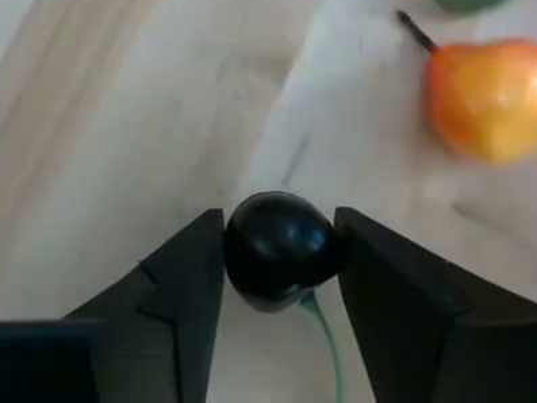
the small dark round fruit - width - 2.5 cm.
